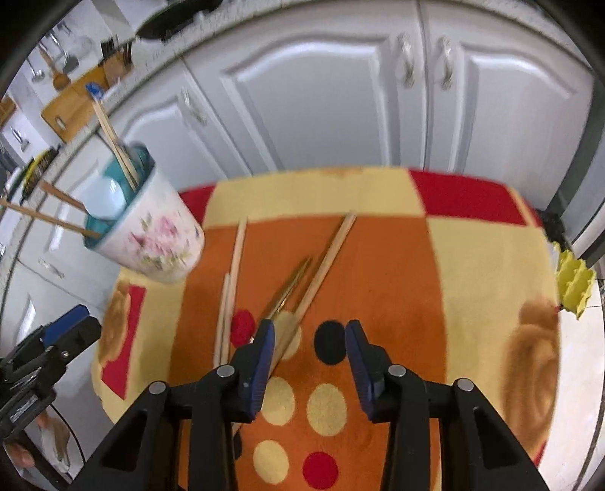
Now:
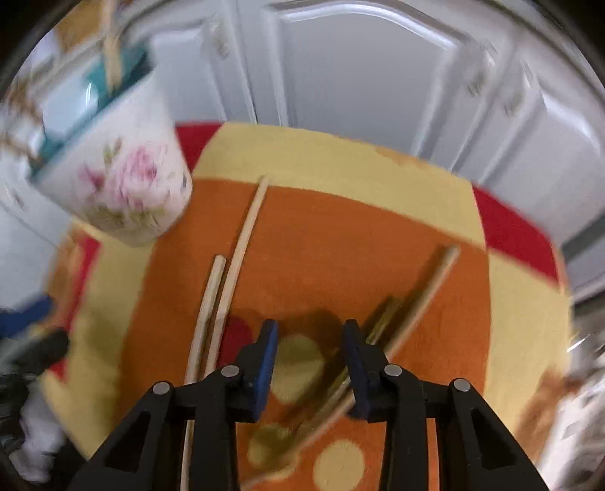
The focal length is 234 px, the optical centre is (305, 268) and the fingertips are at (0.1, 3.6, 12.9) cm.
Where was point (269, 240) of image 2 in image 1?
[258, 259]
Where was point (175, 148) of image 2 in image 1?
[186, 211]
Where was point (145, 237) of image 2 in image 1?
[177, 274]
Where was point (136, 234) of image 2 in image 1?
[171, 273]
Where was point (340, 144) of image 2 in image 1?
[295, 177]
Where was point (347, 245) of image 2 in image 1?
[309, 248]
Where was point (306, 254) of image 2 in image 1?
[282, 262]
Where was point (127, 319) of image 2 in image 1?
[172, 333]
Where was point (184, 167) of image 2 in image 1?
[195, 223]
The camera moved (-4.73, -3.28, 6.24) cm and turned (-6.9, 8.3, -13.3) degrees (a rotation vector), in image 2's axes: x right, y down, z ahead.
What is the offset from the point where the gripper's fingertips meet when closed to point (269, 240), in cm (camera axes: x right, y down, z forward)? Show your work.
Same point in image 1: (258, 259)
Lens distortion: small
Without the rotation = (258, 259) rotated by (6.9, -8.3, 13.3) degrees = (228, 214)
Shift in x = 228 - 269 = -41 px
Pixels from centre = 228 - 305 = -77 px
Depth = (focal length * move right - pixels from centre * move ahead) / shift = (234 * (-4.73) - (-77) * 6.24) / (-41) = (-1106.82 - (-480.48)) / (-41) = -626.34 / (-41) = 15.3 cm
Right of the camera = (x - centre x) * depth / focal length = (269 - 305) * 15.3 / 234 = -2.4 cm
Down from the camera = (y - centre y) * depth / focal length = (240 - 268) * 15.3 / 234 = -1.8 cm
From the fingertips = (right, down, depth) - fingertips = (-2.4, -1.8, 15.3) - (0.1, 3.6, 12.9) = (-2.5, -5.4, 2.4) cm
Between the fingers? no
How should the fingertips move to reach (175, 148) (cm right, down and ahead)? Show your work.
Same point in image 1: (186, 211)
Lens distortion: too large to triangulate
Estimated depth: about 13.6 cm
Right of the camera: about -9.5 cm
Down from the camera: about -8.8 cm
From the fingertips = (right, down, depth) - fingertips = (-9.5, -8.8, 13.6) - (0.1, 3.6, 12.9) = (-9.6, -12.4, 0.7) cm
Between the fingers? no
